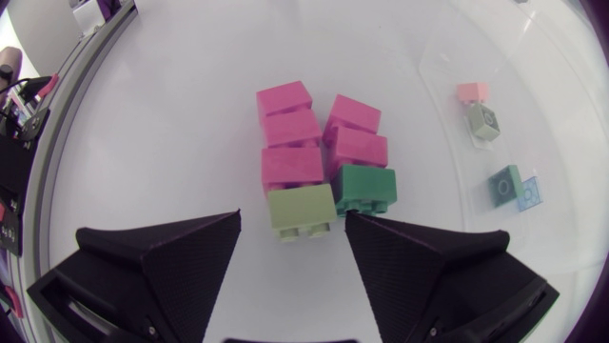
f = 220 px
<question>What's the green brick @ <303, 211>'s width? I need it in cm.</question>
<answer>Probably around 2.0 centimetres.</answer>
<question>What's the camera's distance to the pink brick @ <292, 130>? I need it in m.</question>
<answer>The pink brick @ <292, 130> sits about 0.122 metres away.</answer>
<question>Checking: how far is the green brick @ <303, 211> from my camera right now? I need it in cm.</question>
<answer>The depth is 10.2 centimetres.</answer>
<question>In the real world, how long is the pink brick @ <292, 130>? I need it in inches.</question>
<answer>Probably 1.2 inches.</answer>
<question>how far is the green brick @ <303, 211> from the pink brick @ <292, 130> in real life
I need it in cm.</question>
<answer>About 4.6 centimetres apart.</answer>
